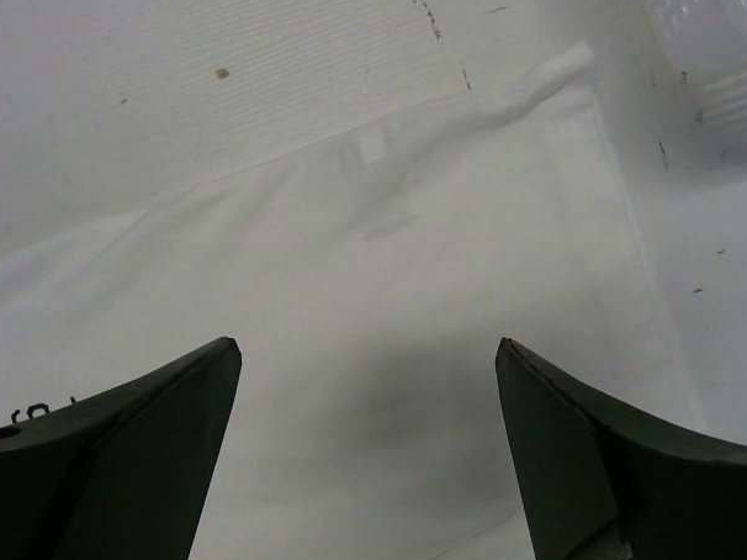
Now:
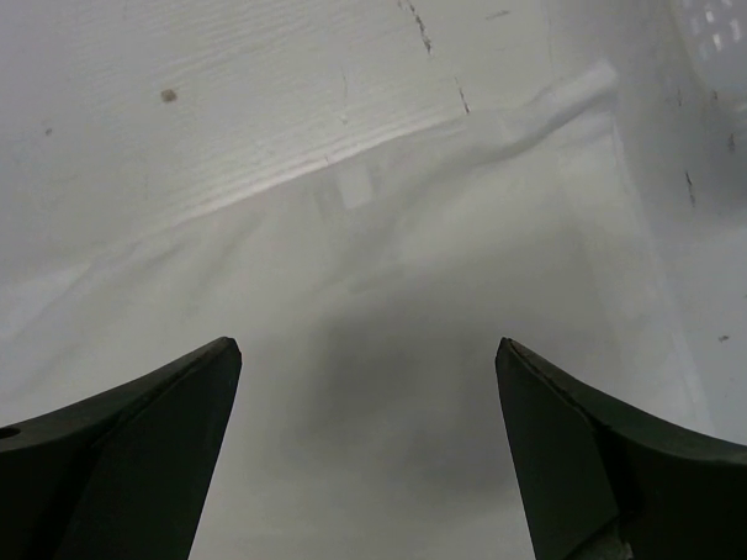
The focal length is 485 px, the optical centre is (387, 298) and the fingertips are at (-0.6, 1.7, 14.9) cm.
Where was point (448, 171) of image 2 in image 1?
[451, 134]
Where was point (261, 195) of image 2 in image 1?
[294, 153]
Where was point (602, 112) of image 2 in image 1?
[583, 87]
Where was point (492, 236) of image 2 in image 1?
[488, 191]
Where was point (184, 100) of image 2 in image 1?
[235, 77]
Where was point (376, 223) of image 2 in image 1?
[389, 177]
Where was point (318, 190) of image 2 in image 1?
[341, 148]
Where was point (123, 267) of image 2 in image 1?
[175, 211]
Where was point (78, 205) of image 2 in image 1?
[142, 160]
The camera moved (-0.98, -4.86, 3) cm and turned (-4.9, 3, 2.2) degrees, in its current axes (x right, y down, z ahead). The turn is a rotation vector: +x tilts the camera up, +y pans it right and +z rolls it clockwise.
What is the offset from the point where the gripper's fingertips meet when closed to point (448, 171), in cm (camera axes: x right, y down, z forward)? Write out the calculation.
Same point in image 1: (451, 134)
Lens distortion: small
Corrected for the turn = (451, 134) rotated by (4.9, -3, -2.2) degrees = (420, 85)
Disparity in y = 85 - 171 = -86 px
Pixels from centre = 85 - 298 = -213 px
Depth = (focal length · move down - pixels from centre · move ahead) / disparity = (485 · (-4.86) - (-213) · 3) / (-86) = (-2357.1 - (-639)) / (-86) = -1718.1 / (-86) = 20.0 cm
Right of the camera = (x - centre x) · depth / focal length = (448 - 387) · 20.0 / 485 = 2.5 cm
Down from the camera = (y - centre y) · depth / focal length = (171 - 298) · 20.0 / 485 = -5.2 cm
Offset = (right, down, depth) - fingertips = (2.5, -5.2, 20.0) - (-0.6, 1.7, 14.9) = (3.1, -6.9, 5.1) cm
Would closing now pinch that exact spot? no
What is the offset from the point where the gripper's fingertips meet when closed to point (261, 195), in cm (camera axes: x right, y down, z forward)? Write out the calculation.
Same point in image 1: (294, 153)
Lens distortion: small
Corrected for the turn = (294, 153) rotated by (4.9, -3, -2.2) degrees = (258, 109)
Disparity in y = 109 - 195 = -86 px
Pixels from centre = 109 - 298 = -189 px
Depth = (focal length · move down - pixels from centre · move ahead) / disparity = (485 · (-4.86) - (-189) · 3) / (-86) = (-2357.1 - (-567)) / (-86) = -1790.1 / (-86) = 20.8 cm
Right of the camera = (x - centre x) · depth / focal length = (261 - 387) · 20.8 / 485 = -5.4 cm
Down from the camera = (y - centre y) · depth / focal length = (195 - 298) · 20.8 / 485 = -4.4 cm
Offset = (right, down, depth) - fingertips = (-5.4, -4.4, 20.8) - (-0.6, 1.7, 14.9) = (-4.8, -6.1, 5.9) cm
Would closing now pinch that exact spot? no
